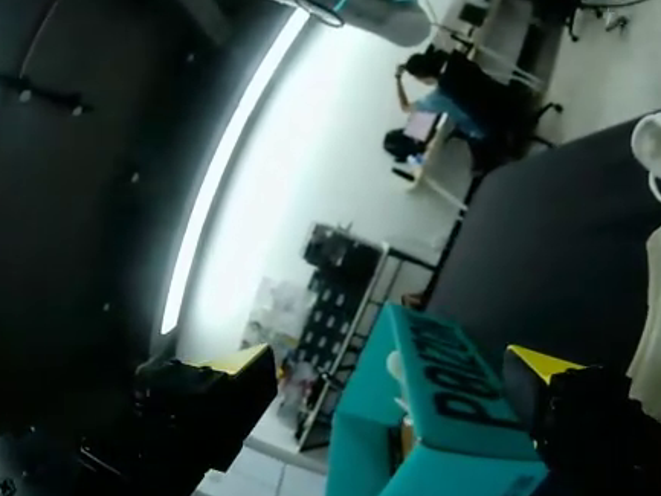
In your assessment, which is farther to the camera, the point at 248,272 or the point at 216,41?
the point at 248,272

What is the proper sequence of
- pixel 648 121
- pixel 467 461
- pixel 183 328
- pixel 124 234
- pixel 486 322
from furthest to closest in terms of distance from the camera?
pixel 183 328
pixel 124 234
pixel 486 322
pixel 467 461
pixel 648 121

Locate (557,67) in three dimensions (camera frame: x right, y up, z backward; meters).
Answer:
(1.934, 1.596, -1.977)

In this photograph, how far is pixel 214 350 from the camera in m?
3.562

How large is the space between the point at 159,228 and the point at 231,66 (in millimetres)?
1864

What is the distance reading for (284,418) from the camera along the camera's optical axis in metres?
3.356

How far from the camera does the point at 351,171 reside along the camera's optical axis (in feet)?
10.235

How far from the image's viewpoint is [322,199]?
3.180 metres

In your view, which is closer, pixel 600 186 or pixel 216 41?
pixel 600 186

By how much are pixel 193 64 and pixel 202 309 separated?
2.676m

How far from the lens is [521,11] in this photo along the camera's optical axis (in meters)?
2.708

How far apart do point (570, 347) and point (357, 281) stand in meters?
2.544

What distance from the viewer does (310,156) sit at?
124.72 inches

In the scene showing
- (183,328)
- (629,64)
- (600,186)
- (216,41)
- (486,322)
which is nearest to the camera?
(600,186)

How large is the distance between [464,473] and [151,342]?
382.0 cm

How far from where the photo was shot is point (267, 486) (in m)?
2.410

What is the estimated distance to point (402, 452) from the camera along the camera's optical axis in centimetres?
55.2

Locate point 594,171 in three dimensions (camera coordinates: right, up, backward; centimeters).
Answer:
(35.0, 10.0, -31.7)

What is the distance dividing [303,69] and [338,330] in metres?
2.694

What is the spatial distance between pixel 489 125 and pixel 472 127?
121 millimetres

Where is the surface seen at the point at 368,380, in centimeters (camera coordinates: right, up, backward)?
(7.0, -27.4, -62.2)

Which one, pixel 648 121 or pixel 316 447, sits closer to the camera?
pixel 648 121

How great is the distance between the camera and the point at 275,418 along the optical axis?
3.387m
